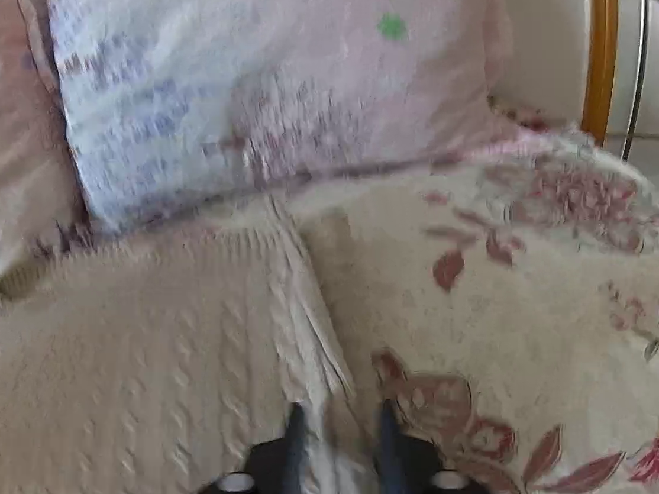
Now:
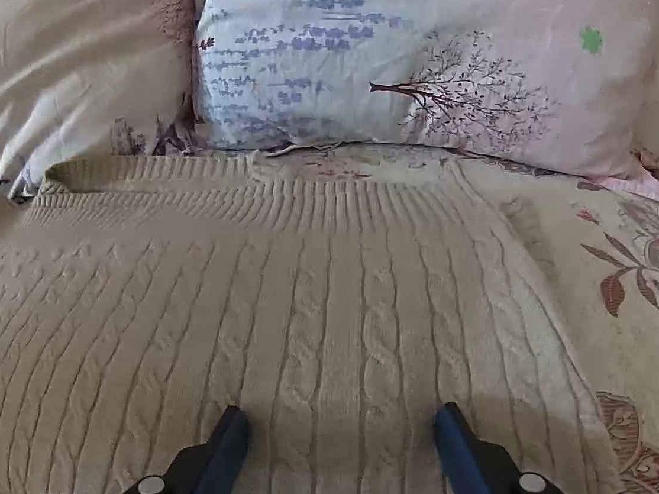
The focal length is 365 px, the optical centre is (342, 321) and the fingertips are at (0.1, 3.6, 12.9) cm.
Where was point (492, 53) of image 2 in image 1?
[295, 81]
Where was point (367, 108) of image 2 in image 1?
[208, 168]
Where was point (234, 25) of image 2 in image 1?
[89, 132]
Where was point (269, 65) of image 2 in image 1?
[122, 158]
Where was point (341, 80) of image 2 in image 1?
[178, 153]
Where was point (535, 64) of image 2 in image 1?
[339, 74]
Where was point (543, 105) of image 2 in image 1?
[359, 108]
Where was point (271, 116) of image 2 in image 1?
[136, 200]
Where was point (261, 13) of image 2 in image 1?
[105, 117]
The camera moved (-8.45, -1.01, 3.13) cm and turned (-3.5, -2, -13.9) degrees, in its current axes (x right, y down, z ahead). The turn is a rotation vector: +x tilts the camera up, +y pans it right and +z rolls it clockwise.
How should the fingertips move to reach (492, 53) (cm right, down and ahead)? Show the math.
Same point in image 1: (295, 81)
Lens distortion: too large to triangulate
Depth by eye: about 18.4 cm
Right of the camera: about 10.3 cm
Down from the camera: about -18.4 cm
Offset = (right, down, depth) - fingertips = (10.3, -18.4, 18.4) - (0.1, 3.6, 12.9) = (10.2, -22.0, 5.5) cm
Between the fingers? no
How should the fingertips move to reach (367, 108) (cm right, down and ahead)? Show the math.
Same point in image 1: (208, 168)
Lens distortion: too large to triangulate
Depth by eye: about 23.0 cm
Right of the camera: about 1.8 cm
Down from the camera: about -15.3 cm
Offset = (right, down, depth) - fingertips = (1.8, -15.3, 23.0) - (0.1, 3.6, 12.9) = (1.7, -18.9, 10.1) cm
Between the fingers? no
